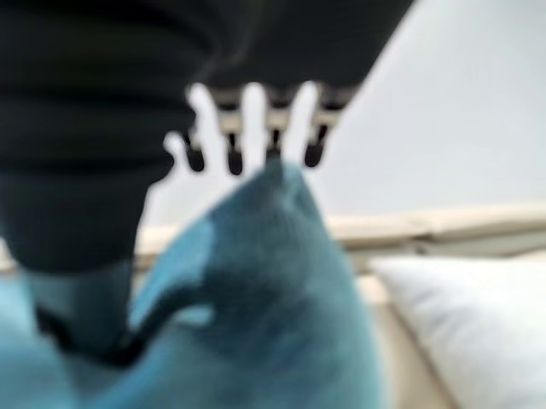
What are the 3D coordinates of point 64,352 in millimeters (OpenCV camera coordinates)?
(-57, 40, 79)

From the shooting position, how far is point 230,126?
0.125 meters

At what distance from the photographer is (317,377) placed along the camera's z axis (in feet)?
0.258

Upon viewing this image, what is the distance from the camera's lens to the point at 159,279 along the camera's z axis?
0.087 meters

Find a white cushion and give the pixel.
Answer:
(478,333)

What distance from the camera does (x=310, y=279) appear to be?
3.48 inches

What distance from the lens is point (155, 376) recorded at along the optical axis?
69 mm

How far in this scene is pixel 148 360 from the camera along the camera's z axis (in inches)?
2.84

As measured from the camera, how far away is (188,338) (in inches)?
2.98

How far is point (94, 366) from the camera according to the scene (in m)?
0.082

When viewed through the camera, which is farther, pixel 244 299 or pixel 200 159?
pixel 200 159

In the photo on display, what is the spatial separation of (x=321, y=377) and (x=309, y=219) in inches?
1.96

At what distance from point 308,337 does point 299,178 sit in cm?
5.5

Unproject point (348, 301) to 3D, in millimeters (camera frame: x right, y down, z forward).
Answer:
(30, 29, 92)

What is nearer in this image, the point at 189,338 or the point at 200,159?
the point at 189,338

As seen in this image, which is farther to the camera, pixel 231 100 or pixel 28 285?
pixel 231 100
